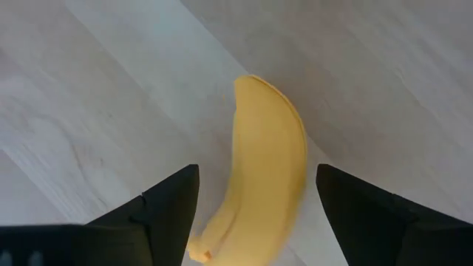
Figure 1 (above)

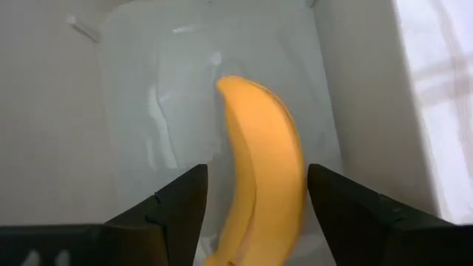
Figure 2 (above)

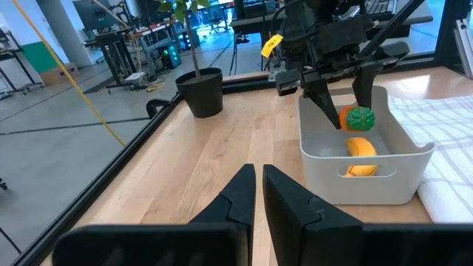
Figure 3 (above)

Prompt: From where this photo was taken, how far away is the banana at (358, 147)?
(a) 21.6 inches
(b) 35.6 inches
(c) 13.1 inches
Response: (c)

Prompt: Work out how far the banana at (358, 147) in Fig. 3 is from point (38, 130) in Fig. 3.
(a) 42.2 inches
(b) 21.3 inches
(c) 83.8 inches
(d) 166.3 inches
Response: (d)

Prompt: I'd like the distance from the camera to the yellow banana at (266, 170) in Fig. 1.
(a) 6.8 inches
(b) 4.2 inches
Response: (b)

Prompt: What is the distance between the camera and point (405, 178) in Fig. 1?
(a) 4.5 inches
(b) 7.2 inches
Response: (a)

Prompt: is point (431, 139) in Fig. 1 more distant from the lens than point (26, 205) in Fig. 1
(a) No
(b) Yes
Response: (a)

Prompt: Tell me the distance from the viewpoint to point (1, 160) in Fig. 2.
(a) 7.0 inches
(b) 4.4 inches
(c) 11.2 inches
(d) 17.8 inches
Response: (b)

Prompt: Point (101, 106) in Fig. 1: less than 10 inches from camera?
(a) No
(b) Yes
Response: (b)

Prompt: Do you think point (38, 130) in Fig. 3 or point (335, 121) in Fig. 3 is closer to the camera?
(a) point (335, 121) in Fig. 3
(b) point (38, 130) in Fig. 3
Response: (a)

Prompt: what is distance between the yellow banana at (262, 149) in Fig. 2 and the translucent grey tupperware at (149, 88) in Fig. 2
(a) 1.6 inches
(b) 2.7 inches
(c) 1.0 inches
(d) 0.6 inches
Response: (b)

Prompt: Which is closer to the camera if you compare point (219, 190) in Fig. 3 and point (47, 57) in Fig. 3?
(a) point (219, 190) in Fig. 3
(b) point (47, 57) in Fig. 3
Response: (a)

